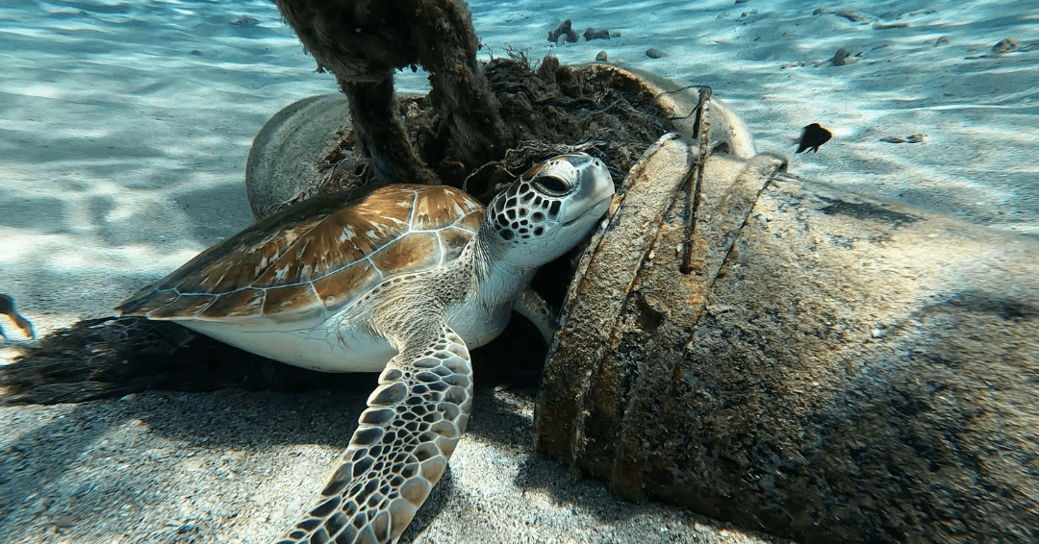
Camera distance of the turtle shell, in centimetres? around 53 centimetres
